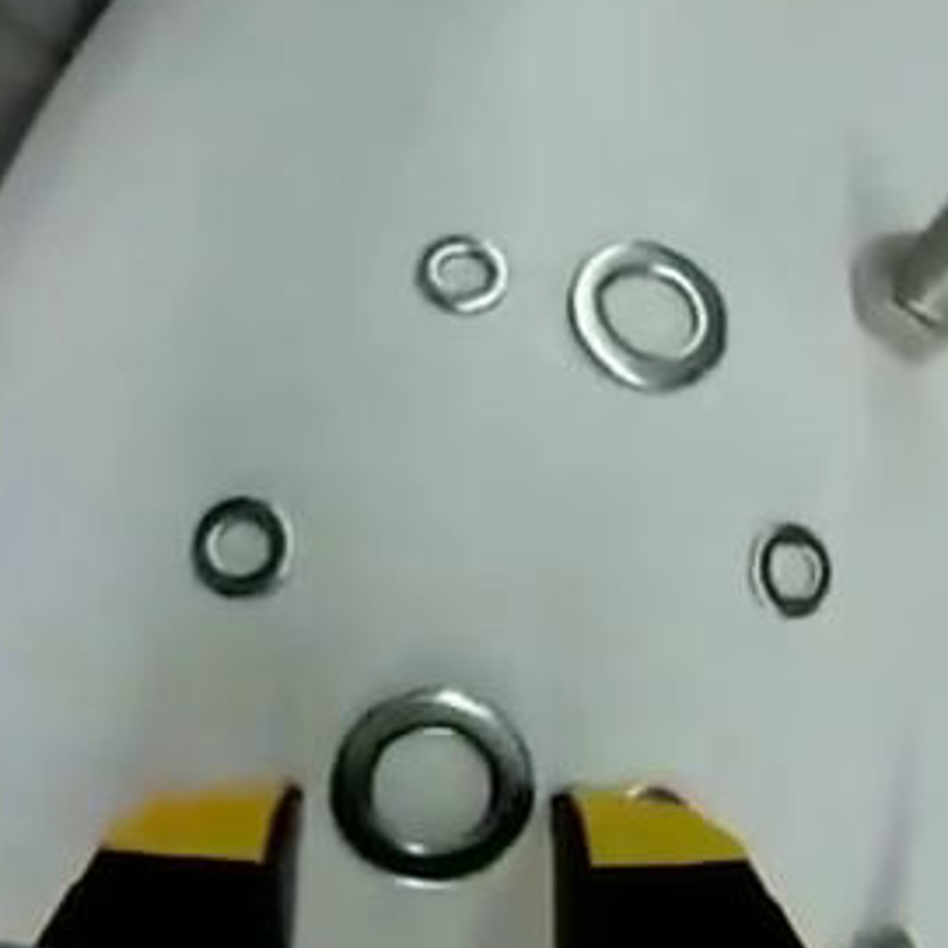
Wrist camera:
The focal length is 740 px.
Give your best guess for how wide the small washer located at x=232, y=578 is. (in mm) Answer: 18mm
